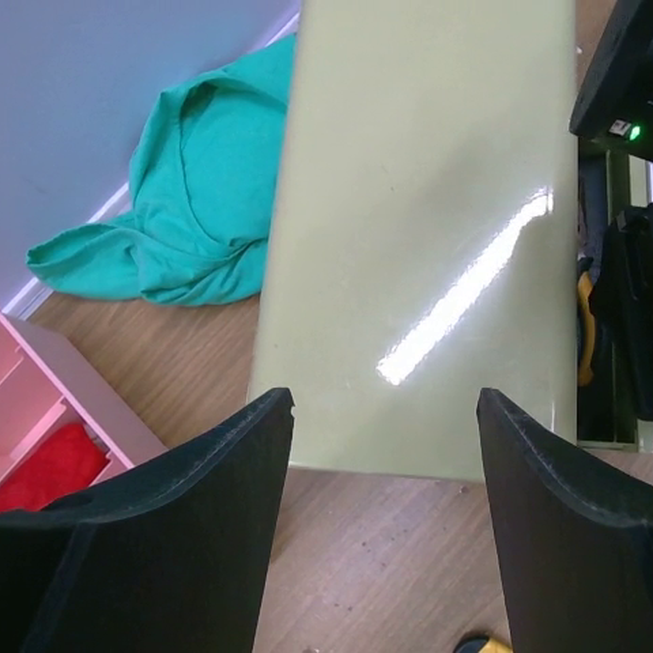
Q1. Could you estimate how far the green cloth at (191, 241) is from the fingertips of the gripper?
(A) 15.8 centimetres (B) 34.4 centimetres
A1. B

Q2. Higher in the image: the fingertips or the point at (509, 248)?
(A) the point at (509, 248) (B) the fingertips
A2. A

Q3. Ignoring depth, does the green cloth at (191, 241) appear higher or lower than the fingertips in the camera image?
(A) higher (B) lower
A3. A

